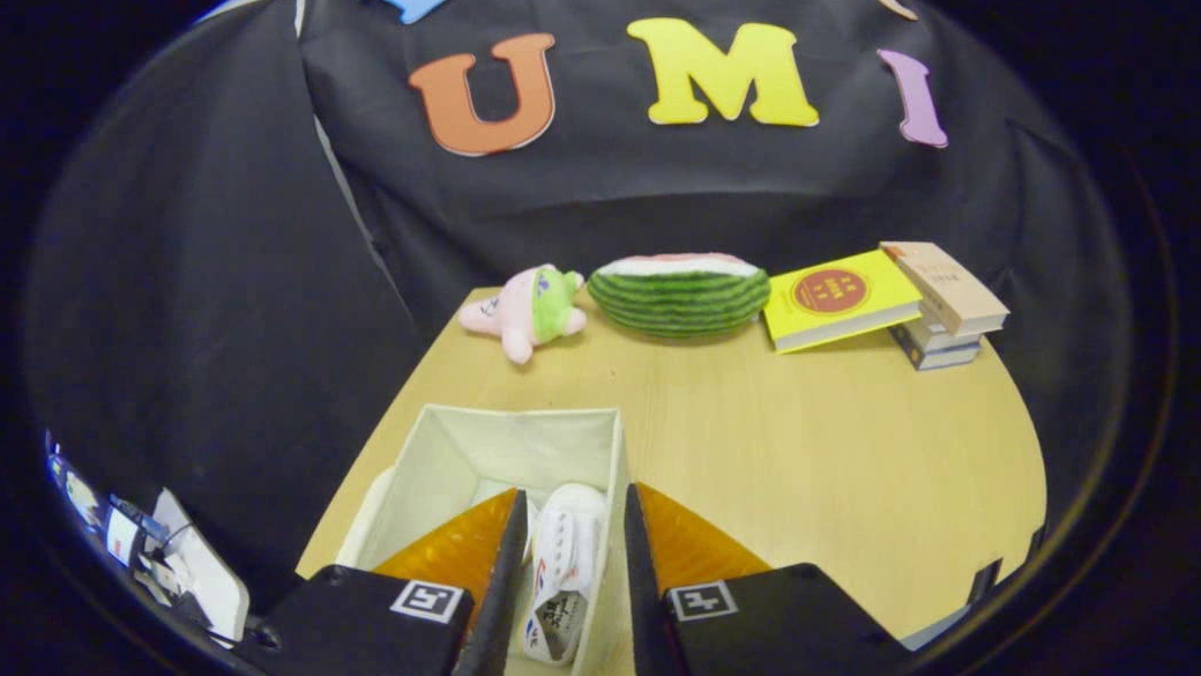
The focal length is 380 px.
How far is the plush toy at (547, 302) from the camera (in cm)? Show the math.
Physical size ≈ 18.3 cm
Edge pixels: (494, 334), (583, 282)
Size in pixels = √((583 - 494)² + (334 - 282)²) = 103 px
Distance = focal length · physical size / size in pixels = 380 · 18.3 / 103 = 67.5 cm
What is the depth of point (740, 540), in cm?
32.4
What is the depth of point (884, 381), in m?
0.413
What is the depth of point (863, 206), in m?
0.575
